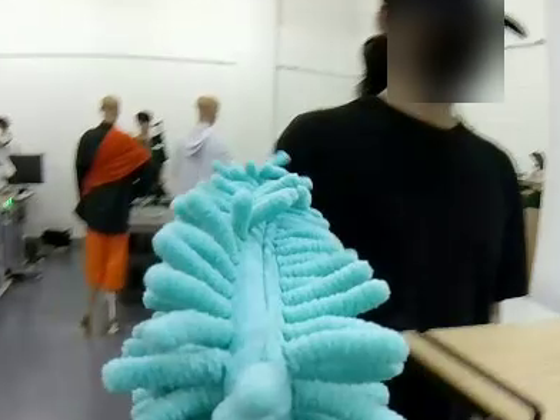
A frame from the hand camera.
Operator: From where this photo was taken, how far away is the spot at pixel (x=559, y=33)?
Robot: Estimated at 1852 mm.
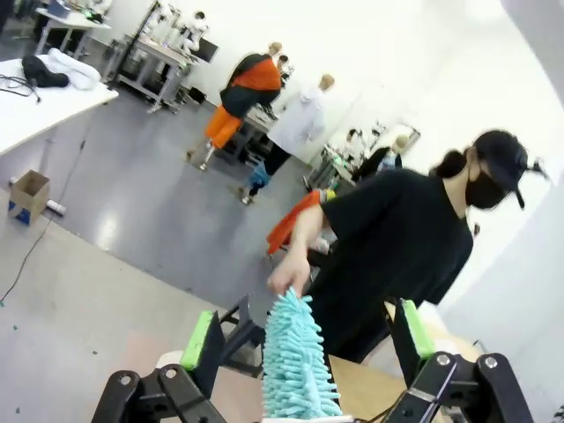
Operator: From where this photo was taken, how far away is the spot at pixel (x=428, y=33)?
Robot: Estimated at 4994 mm.
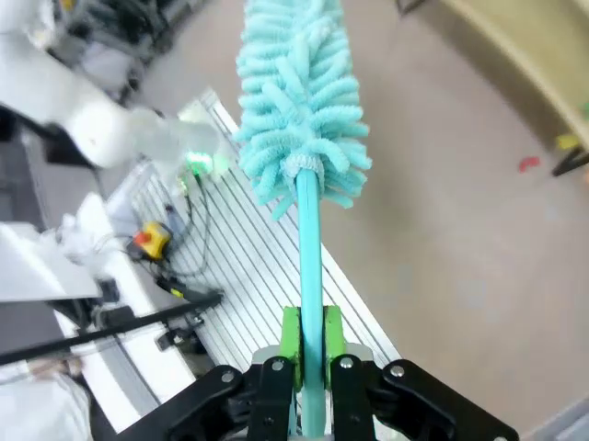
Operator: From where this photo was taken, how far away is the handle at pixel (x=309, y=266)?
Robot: Estimated at 137 mm.
